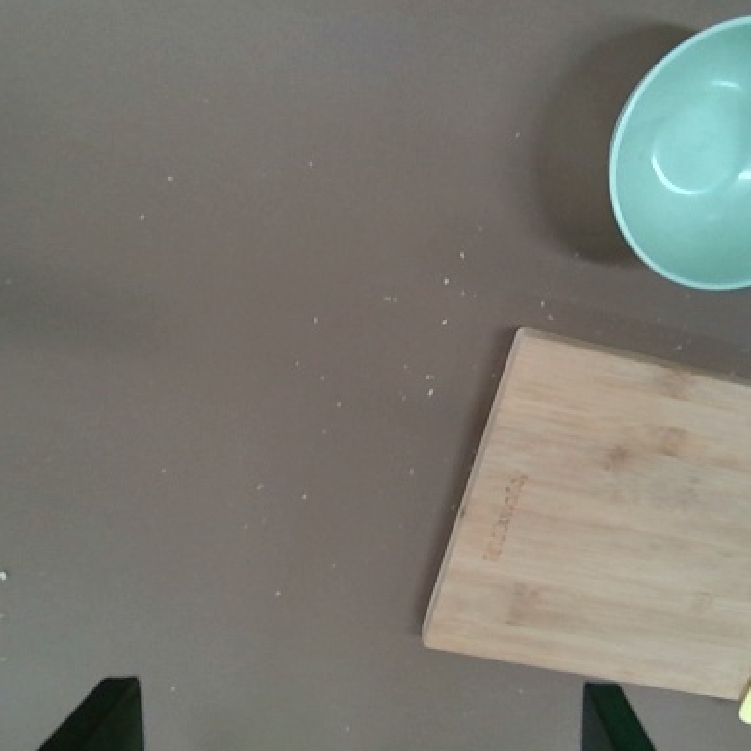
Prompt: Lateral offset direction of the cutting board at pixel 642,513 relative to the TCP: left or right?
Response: right

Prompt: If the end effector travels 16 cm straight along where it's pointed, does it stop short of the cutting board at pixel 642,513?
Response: yes

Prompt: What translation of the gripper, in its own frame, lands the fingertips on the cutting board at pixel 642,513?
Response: right: 15.6 cm; down: 3.0 cm; forward: 30.7 cm

